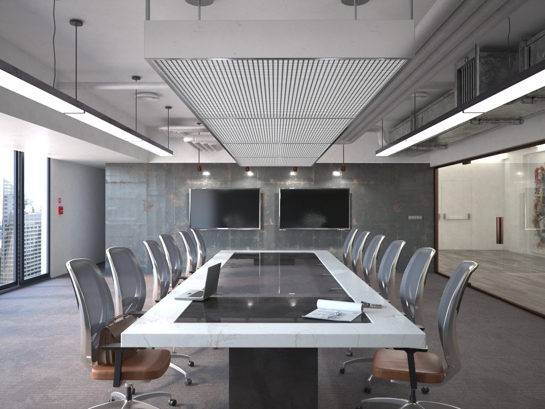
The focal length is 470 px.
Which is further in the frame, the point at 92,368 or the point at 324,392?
the point at 324,392

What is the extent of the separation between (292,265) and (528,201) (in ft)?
11.9

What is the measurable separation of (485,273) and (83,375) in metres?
6.78

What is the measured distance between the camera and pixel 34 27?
477cm

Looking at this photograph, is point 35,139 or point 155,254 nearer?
point 155,254

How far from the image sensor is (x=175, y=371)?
4.39 m

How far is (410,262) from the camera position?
14.5 feet

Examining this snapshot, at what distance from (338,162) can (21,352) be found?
7660mm

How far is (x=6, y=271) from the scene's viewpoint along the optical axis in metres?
8.58

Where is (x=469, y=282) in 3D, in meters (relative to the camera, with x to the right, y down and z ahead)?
(3.75, 1.48, 8.97)

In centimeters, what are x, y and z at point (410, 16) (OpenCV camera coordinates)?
(70, -95, 239)

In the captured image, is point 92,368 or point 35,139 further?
point 35,139

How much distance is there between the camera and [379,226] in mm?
10883

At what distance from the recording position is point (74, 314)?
6.72 meters

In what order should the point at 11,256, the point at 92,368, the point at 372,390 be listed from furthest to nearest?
the point at 11,256
the point at 372,390
the point at 92,368

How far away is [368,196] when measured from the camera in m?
10.9

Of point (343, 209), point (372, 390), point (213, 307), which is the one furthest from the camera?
point (343, 209)

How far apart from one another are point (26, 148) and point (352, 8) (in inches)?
250

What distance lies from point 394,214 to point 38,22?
832 cm

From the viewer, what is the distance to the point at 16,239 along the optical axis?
8890mm

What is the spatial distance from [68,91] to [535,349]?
673 cm

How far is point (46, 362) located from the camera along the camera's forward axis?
15.3 feet

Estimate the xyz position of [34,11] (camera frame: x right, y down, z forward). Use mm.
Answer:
(-2206, -1791, 4382)
